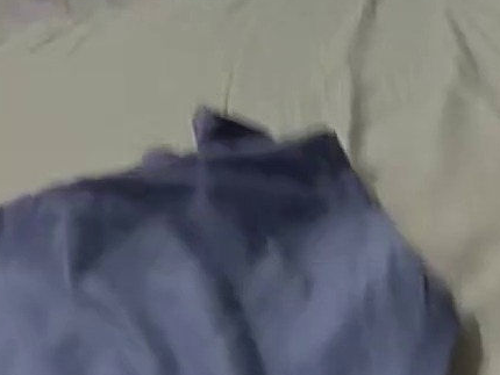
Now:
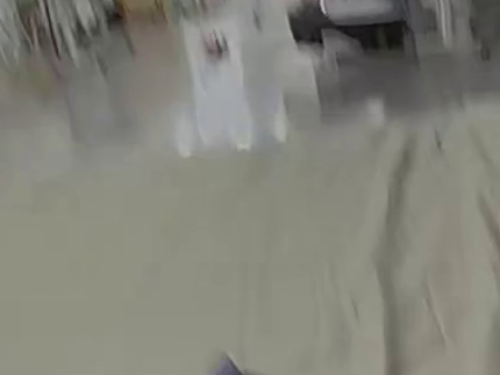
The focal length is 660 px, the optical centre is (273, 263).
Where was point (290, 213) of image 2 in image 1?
[270, 29]
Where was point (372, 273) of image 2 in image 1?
[342, 64]
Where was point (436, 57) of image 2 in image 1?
out of view
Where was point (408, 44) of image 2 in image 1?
out of view
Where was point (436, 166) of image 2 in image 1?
out of view
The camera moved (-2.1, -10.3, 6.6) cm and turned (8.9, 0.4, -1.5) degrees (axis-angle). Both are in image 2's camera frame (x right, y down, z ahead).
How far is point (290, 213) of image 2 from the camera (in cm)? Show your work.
Match in image 1: (270, 29)
Lens distortion: too large to triangulate
Estimated depth ≈ 72.3 cm
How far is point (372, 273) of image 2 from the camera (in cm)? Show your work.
Match in image 1: (342, 64)
Lens distortion: too large to triangulate
Estimated depth ≈ 58.4 cm
